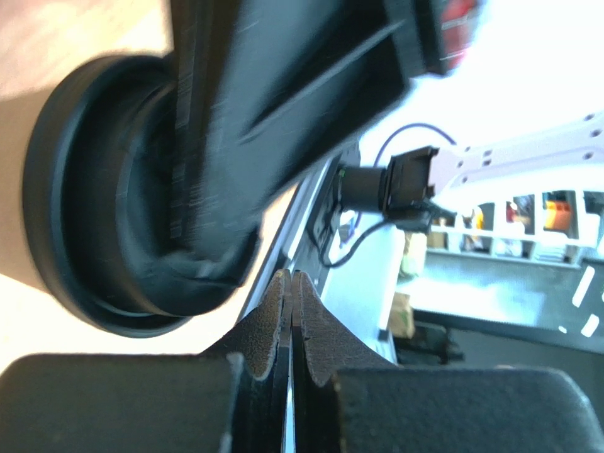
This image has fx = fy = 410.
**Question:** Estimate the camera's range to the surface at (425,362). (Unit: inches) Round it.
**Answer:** about 160 inches

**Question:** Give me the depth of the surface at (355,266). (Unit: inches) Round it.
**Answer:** about 27 inches

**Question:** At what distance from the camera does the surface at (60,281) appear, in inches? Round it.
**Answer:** about 4 inches

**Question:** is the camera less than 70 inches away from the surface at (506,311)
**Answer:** no

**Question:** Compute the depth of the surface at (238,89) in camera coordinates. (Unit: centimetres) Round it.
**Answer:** about 9 centimetres

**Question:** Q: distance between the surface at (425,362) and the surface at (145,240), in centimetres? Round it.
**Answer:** about 438 centimetres

